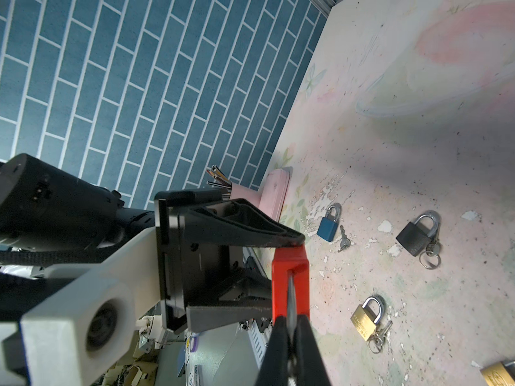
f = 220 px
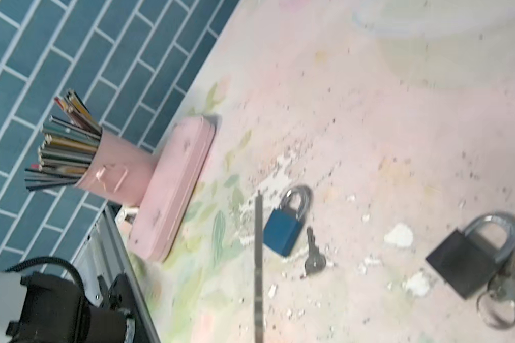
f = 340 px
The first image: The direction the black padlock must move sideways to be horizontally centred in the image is left.
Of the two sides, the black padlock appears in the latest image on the right.
